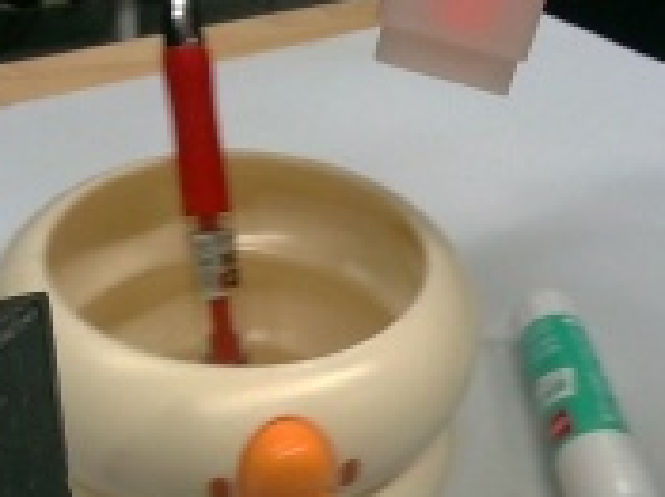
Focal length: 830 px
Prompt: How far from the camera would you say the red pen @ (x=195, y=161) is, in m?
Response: Approx. 0.194 m

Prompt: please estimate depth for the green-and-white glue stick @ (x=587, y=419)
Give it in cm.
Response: Approx. 24.4 cm

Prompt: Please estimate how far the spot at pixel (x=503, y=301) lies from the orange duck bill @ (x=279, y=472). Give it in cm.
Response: Approx. 21.0 cm

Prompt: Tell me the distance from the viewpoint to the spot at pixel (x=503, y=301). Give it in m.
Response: Approx. 0.332 m

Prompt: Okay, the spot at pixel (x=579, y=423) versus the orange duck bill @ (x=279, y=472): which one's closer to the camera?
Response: The orange duck bill @ (x=279, y=472)

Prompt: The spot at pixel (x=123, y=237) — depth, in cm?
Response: Approx. 20.6 cm

